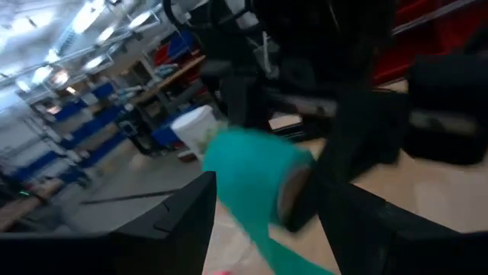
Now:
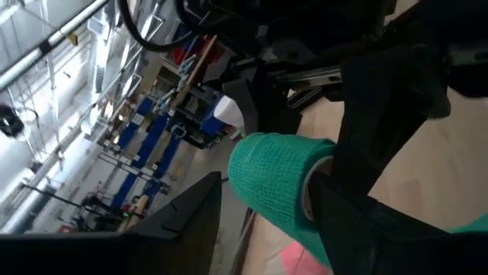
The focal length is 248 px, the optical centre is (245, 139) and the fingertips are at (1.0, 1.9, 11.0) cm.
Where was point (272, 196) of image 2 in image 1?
[250, 191]
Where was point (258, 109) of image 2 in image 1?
[250, 112]
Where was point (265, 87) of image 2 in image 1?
[257, 97]
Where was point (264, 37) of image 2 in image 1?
[276, 54]
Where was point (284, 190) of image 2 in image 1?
[264, 185]
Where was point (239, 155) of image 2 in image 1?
[222, 143]
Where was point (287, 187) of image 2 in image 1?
[268, 183]
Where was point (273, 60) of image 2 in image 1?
[271, 77]
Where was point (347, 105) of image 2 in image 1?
[332, 133]
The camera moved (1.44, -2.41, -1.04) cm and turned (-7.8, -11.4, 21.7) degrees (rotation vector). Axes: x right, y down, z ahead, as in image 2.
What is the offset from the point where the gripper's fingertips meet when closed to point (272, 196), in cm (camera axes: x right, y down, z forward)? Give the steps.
Match in image 1: (250, 191)
Lens distortion: small
Corrected for the turn = (250, 191) rotated by (7.8, 11.4, -21.7) degrees = (312, 143)
Parallax in y = 143 - 196 = -53 px
Pixels from centre = 143 - 139 = 4 px
Depth = (focal length * move down - pixels from centre * move ahead) / parallax = (248 * (-2.41) - 4 * (-1.04)) / (-53) = (-597.68 - (-4.16)) / (-53) = -593.52 / (-53) = 11.2 cm
Right of the camera = (x - centre x) * depth / focal length = (272 - 245) * 11.2 / 248 = 1.2 cm
Down from the camera = (y - centre y) * depth / focal length = (196 - 139) * 11.2 / 248 = 2.6 cm
Offset = (right, down, depth) - fingertips = (1.2, 2.6, 11.2) - (1.0, 1.9, 11.0) = (0.2, 0.7, 0.2) cm
Between the fingers? yes
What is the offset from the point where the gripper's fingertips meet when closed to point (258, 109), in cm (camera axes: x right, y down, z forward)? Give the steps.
Match in image 1: (250, 112)
Lens distortion: small
Corrected for the turn = (250, 112) rotated by (7.8, 11.4, -21.7) degrees = (282, 67)
Parallax in y = 67 - 109 = -42 px
Pixels from centre = 67 - 139 = -72 px
Depth = (focal length * move down - pixels from centre * move ahead) / parallax = (248 * (-2.41) - (-72) * (-1.04)) / (-42) = (-597.68 - 74.88) / (-42) = -672.56 / (-42) = 16.0 cm
Right of the camera = (x - centre x) * depth / focal length = (258 - 245) * 16.0 / 248 = 0.8 cm
Down from the camera = (y - centre y) * depth / focal length = (109 - 139) * 16.0 / 248 = -1.9 cm
Offset = (right, down, depth) - fingertips = (0.8, -1.9, 16.0) - (1.0, 1.9, 11.0) = (-0.2, -3.8, 5.0) cm
Between the fingers? no
